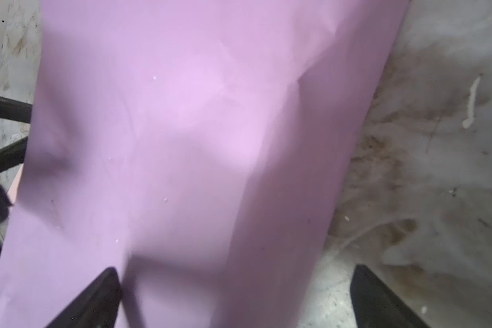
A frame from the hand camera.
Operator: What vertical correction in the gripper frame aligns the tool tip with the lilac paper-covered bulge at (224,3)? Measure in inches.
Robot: Up 3.3 inches.
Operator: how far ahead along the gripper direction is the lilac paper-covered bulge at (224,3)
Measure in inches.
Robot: Approximately 0.5 inches.
